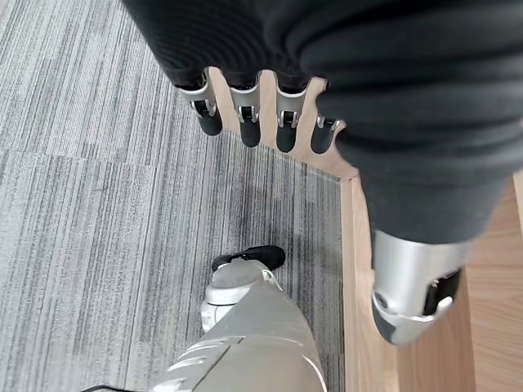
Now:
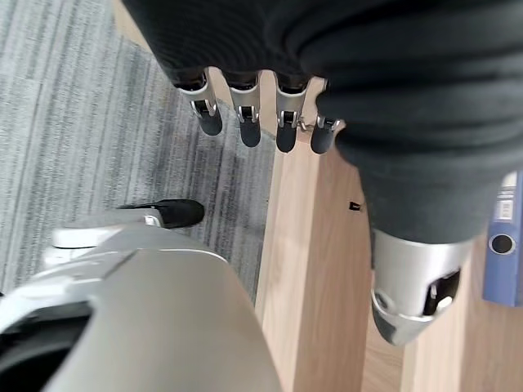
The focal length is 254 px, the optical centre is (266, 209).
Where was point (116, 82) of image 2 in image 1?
[207, 157]
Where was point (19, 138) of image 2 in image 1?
[142, 211]
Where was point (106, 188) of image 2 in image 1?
[206, 243]
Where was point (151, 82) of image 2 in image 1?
[233, 152]
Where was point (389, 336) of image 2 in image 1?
on the gripper
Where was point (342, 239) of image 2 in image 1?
hidden
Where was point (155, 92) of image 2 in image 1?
[236, 159]
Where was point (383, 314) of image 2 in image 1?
on the gripper
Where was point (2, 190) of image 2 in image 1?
[131, 253]
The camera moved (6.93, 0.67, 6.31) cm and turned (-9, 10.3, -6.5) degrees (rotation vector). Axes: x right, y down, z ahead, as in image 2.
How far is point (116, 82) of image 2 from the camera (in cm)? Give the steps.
Match in image 1: (207, 157)
Lens distortion: small
Corrected for the turn = (207, 157) rotated by (9, -10.3, 6.5) degrees = (161, 99)
Shift in x = 161 - 116 = 45 px
Pixels from centre = 161 - 266 = -105 px
Depth = (focal length × move right - pixels from centre × move ahead) / shift = (254 × 6.93 - (-105) × 6.31) / 45 = (1760.22 - (-662.55)) / 45 = 2422.77 / 45 = 53.8 cm
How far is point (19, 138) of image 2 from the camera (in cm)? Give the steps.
Match in image 1: (142, 211)
Lens distortion: small
Corrected for the turn = (142, 211) rotated by (9, -10.3, 6.5) degrees = (80, 150)
Shift in x = 80 - 19 = 61 px
Pixels from centre = 80 - 266 = -186 px
Depth = (focal length × move right - pixels from centre × move ahead) / shift = (254 × 6.93 - (-186) × 6.31) / 61 = (1760.22 - (-1173.66)) / 61 = 2933.88 / 61 = 48.1 cm
